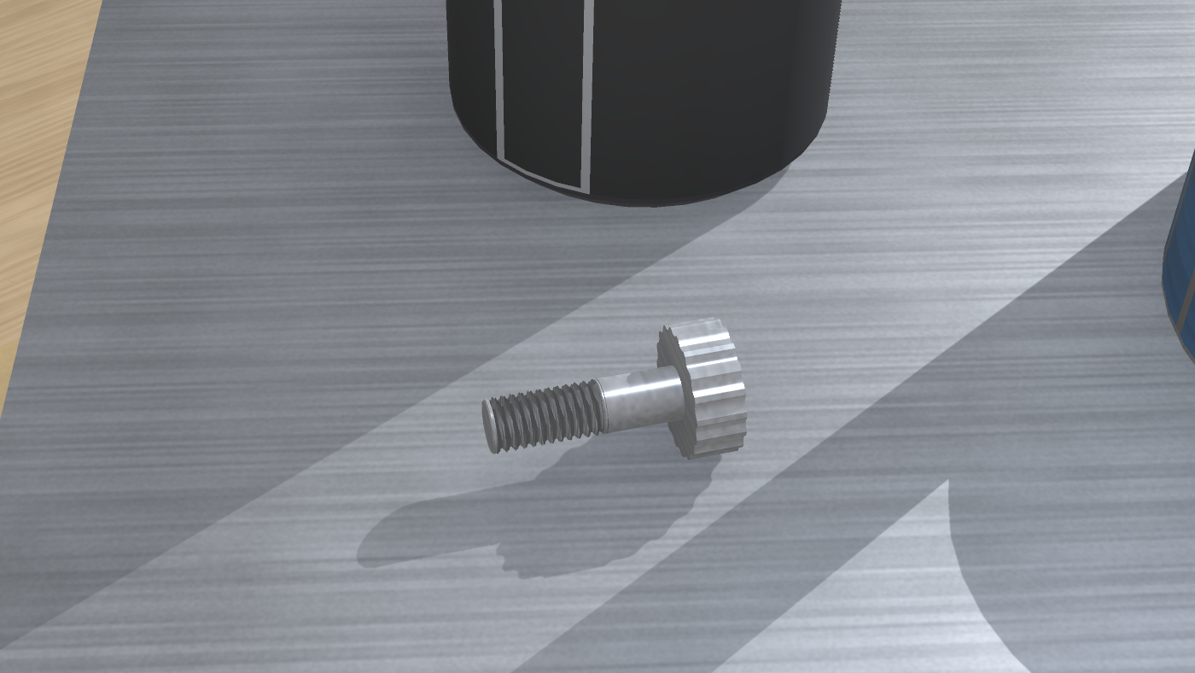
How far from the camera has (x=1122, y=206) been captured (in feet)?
1.005

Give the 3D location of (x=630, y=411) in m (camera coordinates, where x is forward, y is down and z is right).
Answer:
(0.254, 0.010, 0.005)

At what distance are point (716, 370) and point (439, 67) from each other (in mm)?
106

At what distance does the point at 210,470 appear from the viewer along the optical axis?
10.20 inches

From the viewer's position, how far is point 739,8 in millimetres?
275

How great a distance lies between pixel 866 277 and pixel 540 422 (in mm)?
68

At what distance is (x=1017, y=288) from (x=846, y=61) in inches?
2.54

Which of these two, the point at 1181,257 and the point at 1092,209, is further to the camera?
the point at 1092,209

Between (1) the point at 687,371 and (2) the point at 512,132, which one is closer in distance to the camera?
(1) the point at 687,371

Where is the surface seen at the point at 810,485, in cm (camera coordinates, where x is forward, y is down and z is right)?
(25.9, 2.1, 3.0)

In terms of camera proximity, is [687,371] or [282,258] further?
[282,258]

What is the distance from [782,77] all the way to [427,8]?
0.084 m

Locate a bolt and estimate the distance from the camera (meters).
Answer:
(661, 395), 0.254 meters

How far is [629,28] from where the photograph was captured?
0.275m

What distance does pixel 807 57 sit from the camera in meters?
0.293

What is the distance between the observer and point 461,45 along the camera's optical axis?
29.9 centimetres

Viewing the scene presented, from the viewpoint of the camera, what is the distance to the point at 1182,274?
274mm

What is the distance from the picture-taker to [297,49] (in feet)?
1.096
